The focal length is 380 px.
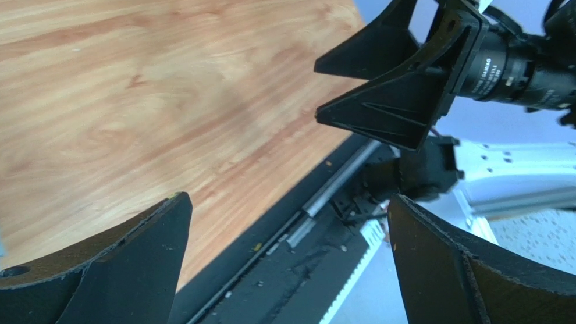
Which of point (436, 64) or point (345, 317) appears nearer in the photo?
point (436, 64)

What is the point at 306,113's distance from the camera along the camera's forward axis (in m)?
0.566

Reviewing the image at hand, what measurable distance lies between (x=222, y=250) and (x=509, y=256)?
0.359 m

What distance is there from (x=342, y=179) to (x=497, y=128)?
391 millimetres

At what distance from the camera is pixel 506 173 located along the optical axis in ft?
1.628

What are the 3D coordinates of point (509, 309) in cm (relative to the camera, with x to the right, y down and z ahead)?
(4.0, 2.7, 6.8)

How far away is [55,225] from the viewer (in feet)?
1.043

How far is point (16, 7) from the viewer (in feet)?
1.102

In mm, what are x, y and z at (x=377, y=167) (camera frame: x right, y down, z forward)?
(138, 9, 584)

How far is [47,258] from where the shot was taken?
0.086 metres

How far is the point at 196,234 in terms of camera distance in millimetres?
402

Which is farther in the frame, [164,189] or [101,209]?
[164,189]

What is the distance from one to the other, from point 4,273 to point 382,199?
1.827 feet

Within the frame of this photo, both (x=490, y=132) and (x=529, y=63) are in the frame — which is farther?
(x=490, y=132)

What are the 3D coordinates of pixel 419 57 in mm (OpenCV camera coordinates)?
(89, -71, 254)

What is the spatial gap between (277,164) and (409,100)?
0.836 feet

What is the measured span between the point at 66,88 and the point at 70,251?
0.314m

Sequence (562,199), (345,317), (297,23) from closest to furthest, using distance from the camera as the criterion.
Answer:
(345,317) → (297,23) → (562,199)

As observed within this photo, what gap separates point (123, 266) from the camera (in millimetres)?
92

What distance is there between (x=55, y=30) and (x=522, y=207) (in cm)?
87.1

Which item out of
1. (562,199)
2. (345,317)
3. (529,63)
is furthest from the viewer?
(562,199)

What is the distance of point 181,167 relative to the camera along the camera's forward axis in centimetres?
40.8

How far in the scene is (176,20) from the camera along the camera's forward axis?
44.9cm
